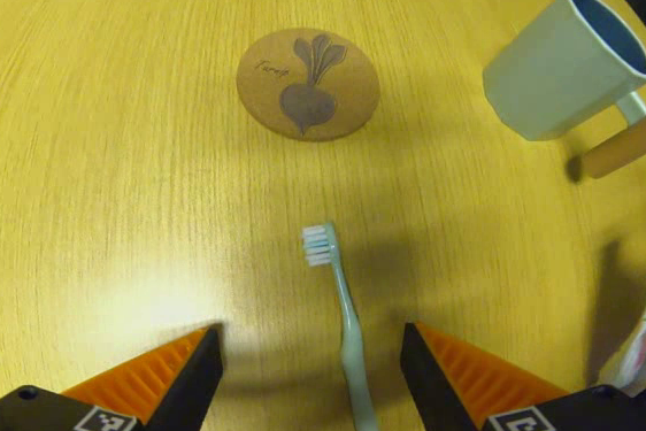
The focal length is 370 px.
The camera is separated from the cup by fifteen centimetres.
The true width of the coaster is eight centimetres.
